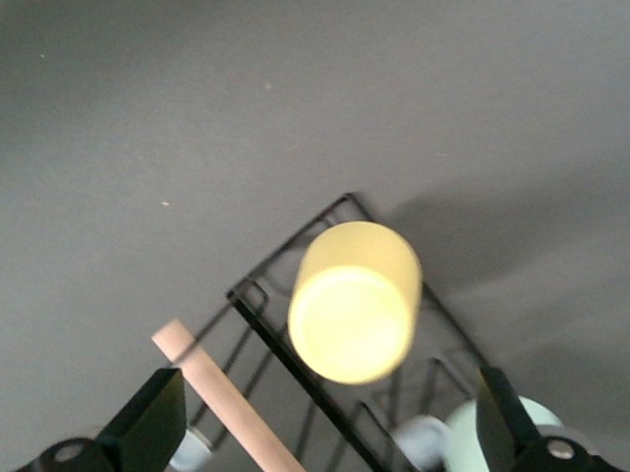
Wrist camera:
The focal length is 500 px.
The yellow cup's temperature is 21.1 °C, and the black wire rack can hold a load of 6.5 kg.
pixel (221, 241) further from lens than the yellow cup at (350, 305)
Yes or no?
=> Yes.
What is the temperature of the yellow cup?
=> 21.1 °C
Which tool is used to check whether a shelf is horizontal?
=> A spirit level
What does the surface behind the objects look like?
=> A plain grey surface
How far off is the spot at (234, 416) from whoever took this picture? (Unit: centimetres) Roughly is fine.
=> It's 23 cm away.
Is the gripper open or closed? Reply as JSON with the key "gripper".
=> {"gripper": "open"}
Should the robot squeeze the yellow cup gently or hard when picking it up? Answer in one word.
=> Gently
